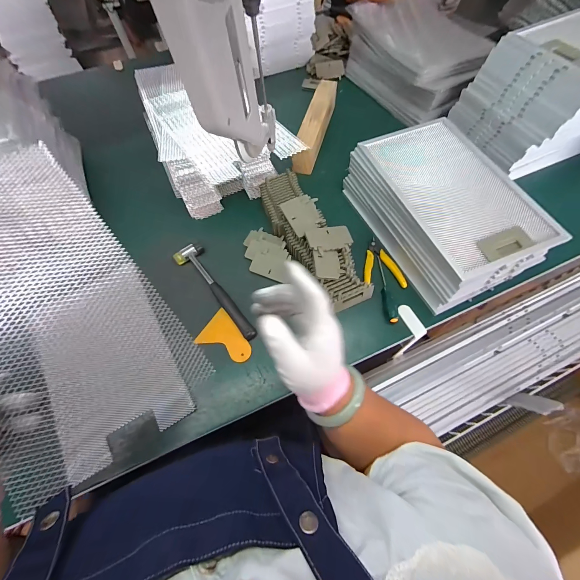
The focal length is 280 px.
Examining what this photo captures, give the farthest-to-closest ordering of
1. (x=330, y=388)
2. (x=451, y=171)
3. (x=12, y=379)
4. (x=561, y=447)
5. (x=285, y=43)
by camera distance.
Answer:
(x=285, y=43), (x=561, y=447), (x=451, y=171), (x=12, y=379), (x=330, y=388)

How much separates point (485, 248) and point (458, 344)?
10.50 inches

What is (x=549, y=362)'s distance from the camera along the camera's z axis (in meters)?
0.60

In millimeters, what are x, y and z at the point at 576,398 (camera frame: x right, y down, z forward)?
(774, 293, 749)

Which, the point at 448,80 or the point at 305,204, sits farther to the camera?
the point at 448,80

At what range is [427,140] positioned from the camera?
0.56m

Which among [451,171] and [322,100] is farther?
[322,100]

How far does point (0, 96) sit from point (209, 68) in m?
0.59

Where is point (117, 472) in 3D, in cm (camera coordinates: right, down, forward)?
(-25.7, 27.1, 41.3)

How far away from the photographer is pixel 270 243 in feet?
1.86

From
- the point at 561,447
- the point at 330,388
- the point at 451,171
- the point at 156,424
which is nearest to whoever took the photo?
the point at 330,388

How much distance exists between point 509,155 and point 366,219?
324 millimetres

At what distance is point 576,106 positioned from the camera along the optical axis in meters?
0.47

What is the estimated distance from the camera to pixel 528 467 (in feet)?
2.31

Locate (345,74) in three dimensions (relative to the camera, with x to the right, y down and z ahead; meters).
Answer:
(0.168, -0.651, 0.839)

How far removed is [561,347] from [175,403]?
80.0 cm

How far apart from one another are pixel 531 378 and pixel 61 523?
0.81 metres

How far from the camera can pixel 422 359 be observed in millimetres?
606

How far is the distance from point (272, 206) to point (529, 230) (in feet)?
1.47

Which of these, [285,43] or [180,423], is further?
[285,43]

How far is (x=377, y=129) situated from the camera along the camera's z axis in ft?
2.40

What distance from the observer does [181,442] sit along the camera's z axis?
431 mm

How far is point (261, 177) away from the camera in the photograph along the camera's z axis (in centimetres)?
60.8
